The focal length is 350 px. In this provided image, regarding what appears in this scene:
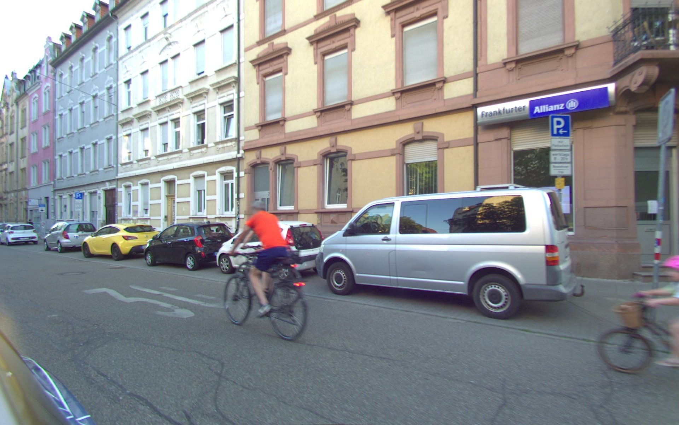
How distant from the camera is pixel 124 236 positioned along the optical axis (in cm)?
1405

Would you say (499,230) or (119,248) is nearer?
(499,230)

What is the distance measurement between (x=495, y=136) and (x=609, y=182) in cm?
278

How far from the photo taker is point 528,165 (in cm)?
1493

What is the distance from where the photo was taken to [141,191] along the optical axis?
2255 cm

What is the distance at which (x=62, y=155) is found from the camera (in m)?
31.3

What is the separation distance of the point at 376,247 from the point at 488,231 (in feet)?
6.50

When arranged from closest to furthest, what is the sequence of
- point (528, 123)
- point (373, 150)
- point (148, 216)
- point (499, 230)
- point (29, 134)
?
point (499, 230), point (528, 123), point (373, 150), point (148, 216), point (29, 134)

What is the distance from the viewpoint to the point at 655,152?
8292mm

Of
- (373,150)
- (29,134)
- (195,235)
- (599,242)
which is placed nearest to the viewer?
(599,242)

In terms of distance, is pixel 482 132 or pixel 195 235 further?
pixel 195 235

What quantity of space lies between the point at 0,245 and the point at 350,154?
28.5 m

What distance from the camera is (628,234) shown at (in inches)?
312

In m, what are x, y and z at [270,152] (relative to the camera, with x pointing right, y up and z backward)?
(-2.75, 2.46, -15.19)

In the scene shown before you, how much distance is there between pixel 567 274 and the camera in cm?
493

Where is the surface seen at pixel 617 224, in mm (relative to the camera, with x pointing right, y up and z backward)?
(6420, -281, -7999)

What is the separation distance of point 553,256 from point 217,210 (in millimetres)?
15272

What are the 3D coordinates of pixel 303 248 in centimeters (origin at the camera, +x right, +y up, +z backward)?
(-38, -45, -440)

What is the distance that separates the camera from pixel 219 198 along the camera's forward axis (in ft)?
57.4

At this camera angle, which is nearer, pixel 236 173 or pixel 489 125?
pixel 489 125

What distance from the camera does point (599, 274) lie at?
26.5ft

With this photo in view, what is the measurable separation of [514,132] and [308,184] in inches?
290

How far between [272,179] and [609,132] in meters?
11.4
